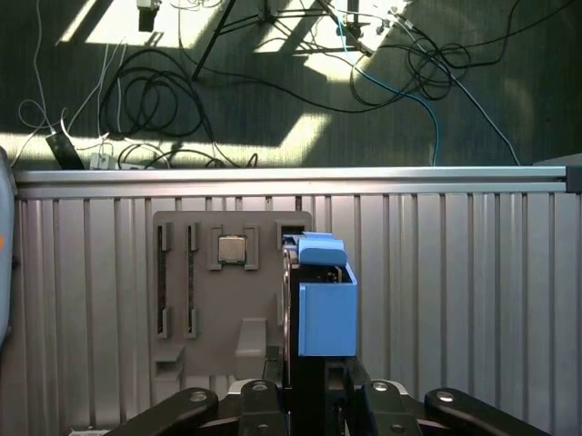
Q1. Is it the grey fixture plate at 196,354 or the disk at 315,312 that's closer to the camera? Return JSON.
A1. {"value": "disk"}

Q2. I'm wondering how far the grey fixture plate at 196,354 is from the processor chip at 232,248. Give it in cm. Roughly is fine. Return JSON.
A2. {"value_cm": 15}

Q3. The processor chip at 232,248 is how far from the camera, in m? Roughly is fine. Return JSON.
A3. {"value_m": 0.46}

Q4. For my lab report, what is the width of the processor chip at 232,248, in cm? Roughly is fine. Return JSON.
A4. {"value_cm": 3}

